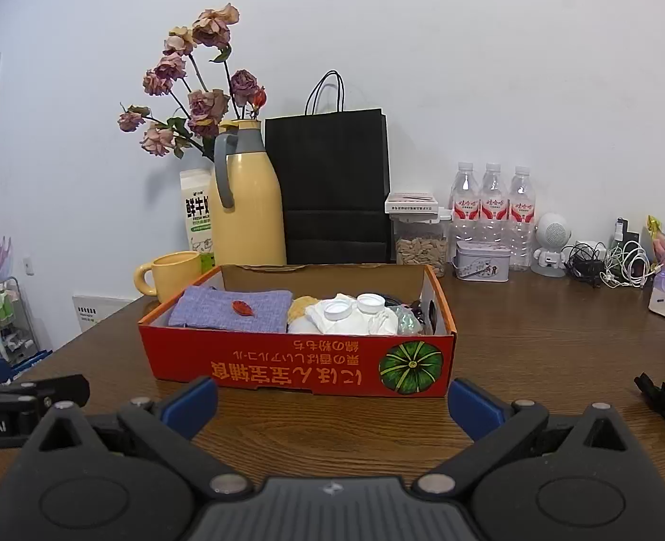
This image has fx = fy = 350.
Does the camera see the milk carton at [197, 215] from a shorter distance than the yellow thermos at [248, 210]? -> no
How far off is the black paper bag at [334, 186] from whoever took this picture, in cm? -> 68.7 cm
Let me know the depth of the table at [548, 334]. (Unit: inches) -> 16.6 in
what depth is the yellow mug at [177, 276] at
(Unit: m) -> 0.574 m
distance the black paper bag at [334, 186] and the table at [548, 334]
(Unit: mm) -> 471 mm
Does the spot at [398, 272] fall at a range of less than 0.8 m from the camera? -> yes
